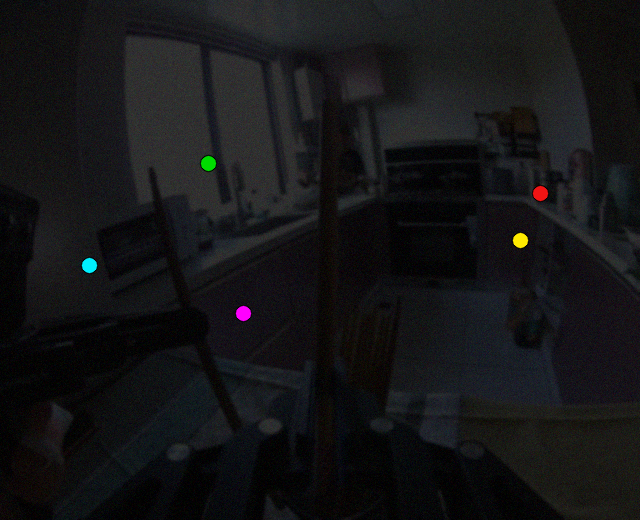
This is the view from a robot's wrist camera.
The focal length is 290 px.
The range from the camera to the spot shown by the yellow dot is one hundred ninety-two centimetres.
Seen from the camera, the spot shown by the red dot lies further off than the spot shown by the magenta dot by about fifty-five centimetres.
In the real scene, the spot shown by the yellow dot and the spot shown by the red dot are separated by forty-eight centimetres, point to point.
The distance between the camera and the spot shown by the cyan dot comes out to forty-seven centimetres.
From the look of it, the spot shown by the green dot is one hundred seventy-two centimetres from the camera.
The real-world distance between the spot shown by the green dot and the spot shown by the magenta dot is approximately one hundred sixteen centimetres.
